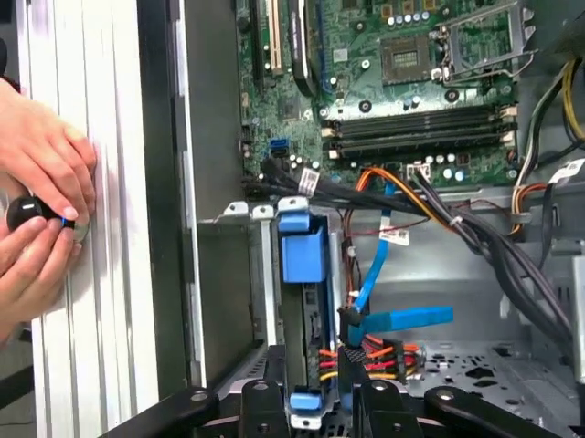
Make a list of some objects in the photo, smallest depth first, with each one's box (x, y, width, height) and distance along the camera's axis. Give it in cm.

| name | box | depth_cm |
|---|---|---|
| blue plastic drive bracket | [289, 392, 33, 19] | 20.1 |
| blue plastic drive bracket | [279, 212, 47, 72] | 20.3 |
| black RAM slot | [325, 125, 191, 34] | 28.1 |
| black cable bundle | [524, 81, 38, 100] | 29.6 |
| black RAM slot | [334, 107, 165, 31] | 31.0 |
| metal CPU socket bracket | [433, 0, 104, 84] | 31.1 |
| green motherboard | [238, 0, 279, 189] | 33.0 |
| black RAM slot | [249, 0, 15, 95] | 34.8 |
| silver aluminum profile | [16, 0, 142, 438] | 42.0 |

